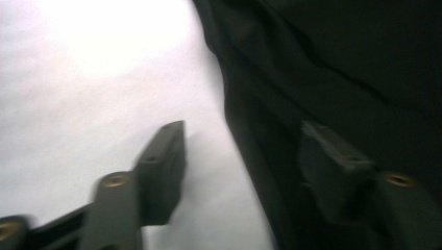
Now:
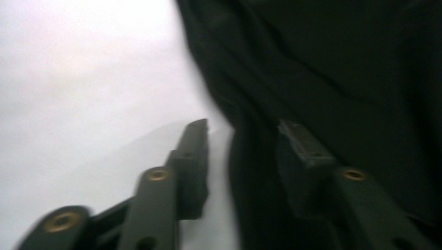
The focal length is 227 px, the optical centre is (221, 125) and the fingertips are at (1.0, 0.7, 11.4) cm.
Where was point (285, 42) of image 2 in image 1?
[315, 49]
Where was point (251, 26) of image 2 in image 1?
[278, 35]
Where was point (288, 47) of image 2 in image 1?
[319, 54]
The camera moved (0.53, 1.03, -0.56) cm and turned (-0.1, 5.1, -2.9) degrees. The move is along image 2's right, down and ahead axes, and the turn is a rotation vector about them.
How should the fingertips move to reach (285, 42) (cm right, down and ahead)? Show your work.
In image 1: (315, 49)
Lens distortion: small
Without the rotation = (315, 49) rotated by (0.1, -5.1, 2.9) degrees = (296, 55)
Parallax in y = 55 - 42 = 13 px
Pixels from centre = 55 - 125 = -70 px
Depth = (focal length * move down - pixels from centre * move ahead) / parallax = (227 * 1.03 - (-70) * (-0.56)) / 13 = (233.81 - 39.2) / 13 = 194.61 / 13 = 15.0 cm
Right of the camera = (x - centre x) * depth / focal length = (285 - 221) * 15.0 / 227 = 4.2 cm
Down from the camera = (y - centre y) * depth / focal length = (42 - 125) * 15.0 / 227 = -5.5 cm
From the fingertips = (right, down, depth) - fingertips = (4.2, -5.5, 15.0) - (1.0, 0.7, 11.4) = (3.2, -6.2, 3.6) cm
Is that point where the fingertips would close? no
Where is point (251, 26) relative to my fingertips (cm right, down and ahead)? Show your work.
In image 1: (278, 35)
Lens distortion: small
Without the rotation = (278, 35) rotated by (0.1, -5.1, 2.9) degrees = (261, 39)
Parallax in y = 39 - 26 = 13 px
Pixels from centre = 39 - 125 = -86 px
Depth = (focal length * move down - pixels from centre * move ahead) / parallax = (227 * 1.03 - (-86) * (-0.56)) / 13 = (233.81 - 48.16) / 13 = 185.65 / 13 = 14.3 cm
Right of the camera = (x - centre x) * depth / focal length = (251 - 221) * 14.3 / 227 = 1.9 cm
Down from the camera = (y - centre y) * depth / focal length = (26 - 125) * 14.3 / 227 = -6.2 cm
From the fingertips = (right, down, depth) - fingertips = (1.9, -6.2, 14.3) - (1.0, 0.7, 11.4) = (0.9, -6.9, 2.9) cm
Is that point where the fingertips would close? no
